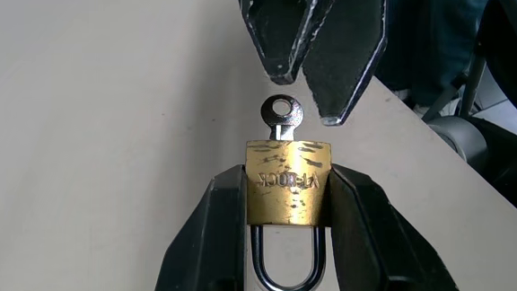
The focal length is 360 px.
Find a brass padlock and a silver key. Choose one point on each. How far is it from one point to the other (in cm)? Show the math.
Brass padlock: at (288, 183), depth: about 8.7 cm
Silver key: at (283, 114), depth: about 9.8 cm
Difference across the image: about 1.8 cm
Depth difference = 9.8 - 8.7 = 1.1 cm
Total distance = sqrt(difference across the image^2 + depth difference^2) = sqrt(1.8^2 + 1.1^2) = 2.1 cm
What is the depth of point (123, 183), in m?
0.225
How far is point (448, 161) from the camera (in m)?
0.238
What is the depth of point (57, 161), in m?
0.234
